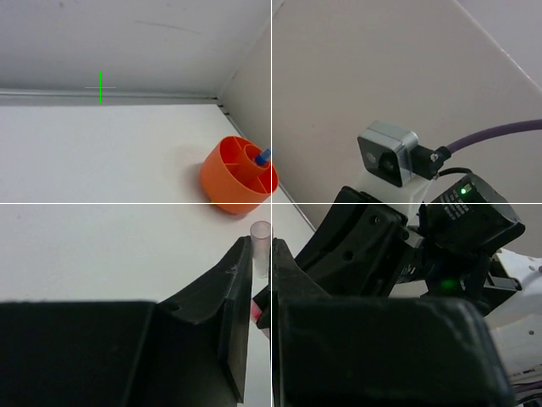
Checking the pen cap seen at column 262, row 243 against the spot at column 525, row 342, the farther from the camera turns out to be the spot at column 525, row 342.
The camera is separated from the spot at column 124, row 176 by 56.2 centimetres.
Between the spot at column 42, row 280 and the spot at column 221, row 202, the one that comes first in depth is the spot at column 42, row 280.
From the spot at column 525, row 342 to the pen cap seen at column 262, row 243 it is 50.3 centimetres.
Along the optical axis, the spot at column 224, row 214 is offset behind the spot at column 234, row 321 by 59.2 centimetres.
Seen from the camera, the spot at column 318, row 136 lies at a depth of 88.9 centimetres.
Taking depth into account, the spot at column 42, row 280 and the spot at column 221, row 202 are 32.7 centimetres apart.
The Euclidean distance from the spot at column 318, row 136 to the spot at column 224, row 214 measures 36.8 centimetres.
